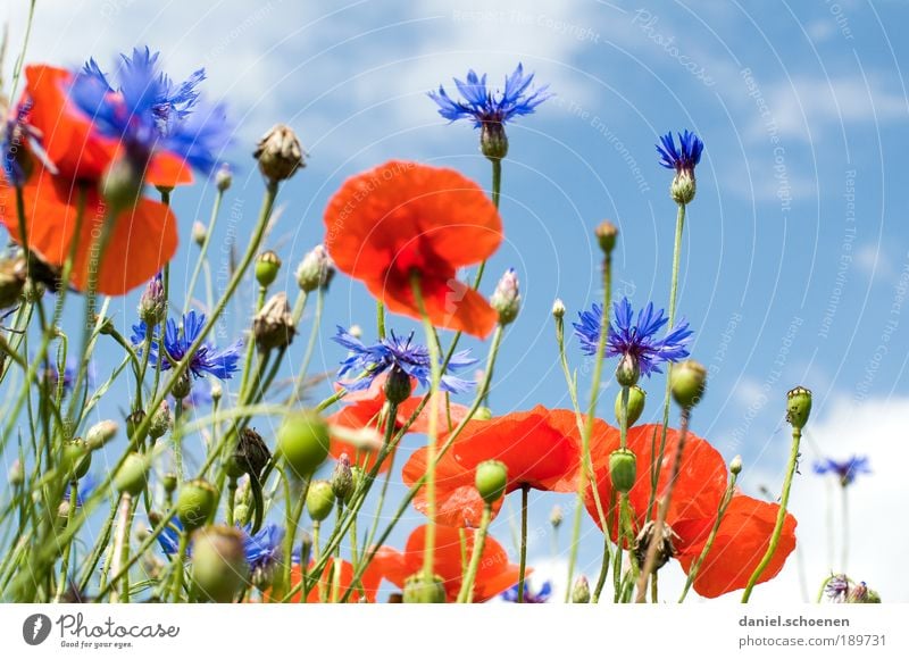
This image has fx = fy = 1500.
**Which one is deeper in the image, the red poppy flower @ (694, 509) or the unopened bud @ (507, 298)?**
the red poppy flower

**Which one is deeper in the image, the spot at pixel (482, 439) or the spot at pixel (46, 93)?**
the spot at pixel (482, 439)

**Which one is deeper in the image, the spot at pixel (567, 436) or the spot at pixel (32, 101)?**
the spot at pixel (567, 436)

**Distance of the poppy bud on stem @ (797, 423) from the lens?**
20in

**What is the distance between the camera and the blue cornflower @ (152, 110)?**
18in

